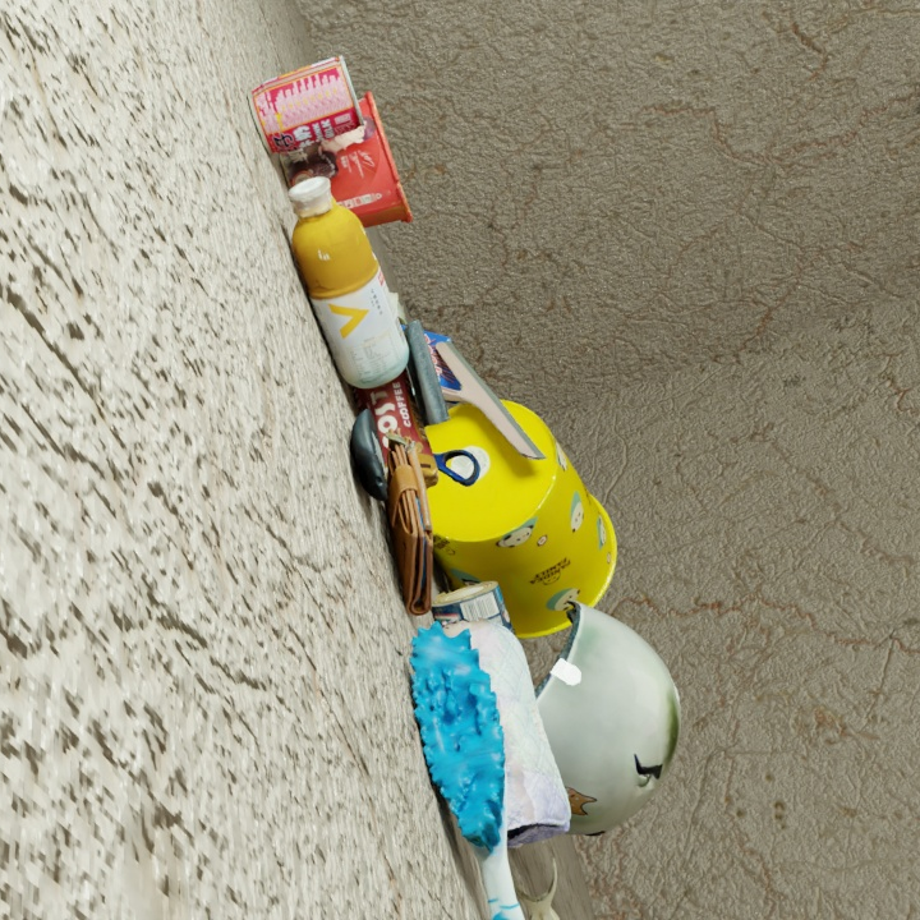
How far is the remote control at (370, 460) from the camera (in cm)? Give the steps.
Edges: (360, 411), (381, 501)
True span across the view: about 7.7 cm
Span in pixels = sqrt((381 - 360)^2 + (501 - 411)^2) = 92 px
Focal length: about 1170 px
Depth = focal length * true span / span in pixels = 1170 * 7.7 / 92 = 97.9 cm
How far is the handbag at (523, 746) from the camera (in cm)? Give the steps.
Edges: (477, 621), (544, 840)
True span across the view: about 20.6 cm
Span in pixels = sqrt((544 - 477)^2 + (840 - 621)^2) = 229 px
Depth = focal length * true span / span in pixels = 1170 * 20.6 / 229 = 105.2 cm
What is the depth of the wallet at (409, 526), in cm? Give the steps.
Edges: (398, 438), (419, 615)
True span across the view: about 15.3 cm
Span in pixels = sqrt((419 - 398)^2 + (615 - 438)^2) = 178 px
Depth = focal length * true span / span in pixels = 1170 * 15.3 / 178 = 100.6 cm
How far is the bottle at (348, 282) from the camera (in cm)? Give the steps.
Edges: (304, 178), (387, 384)
True span across the view: about 19.4 cm
Span in pixels = sqrt((387 - 304)^2 + (384 - 178)^2) = 222 px
Depth = focal length * true span / span in pixels = 1170 * 19.4 / 222 = 102.2 cm
